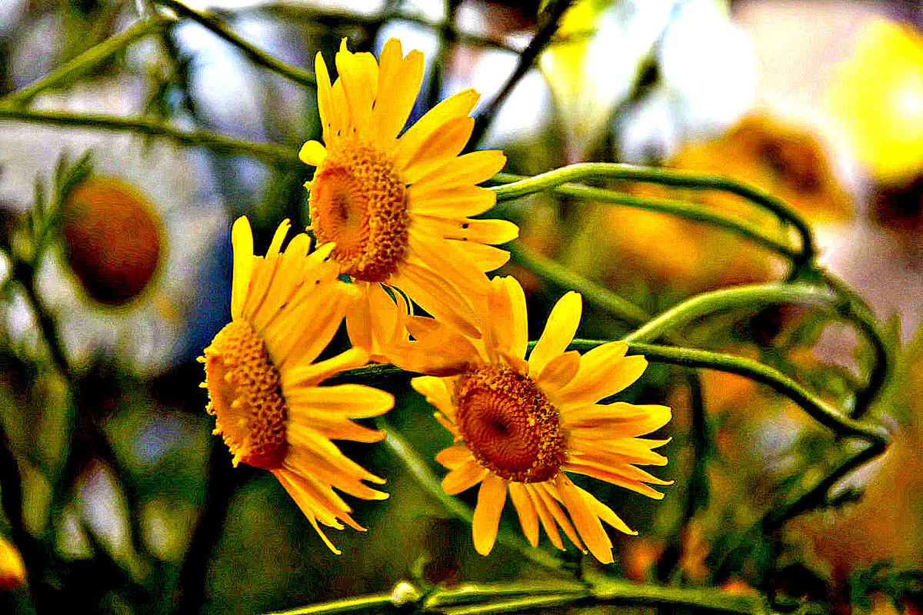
(1) So how long's the flower disc floret at (246, 397)?
Solution: 15mm
(2) Longest visible extent of the yellow daisy flower at (291, 380)?
a) 35mm
b) 69mm
Solution: a
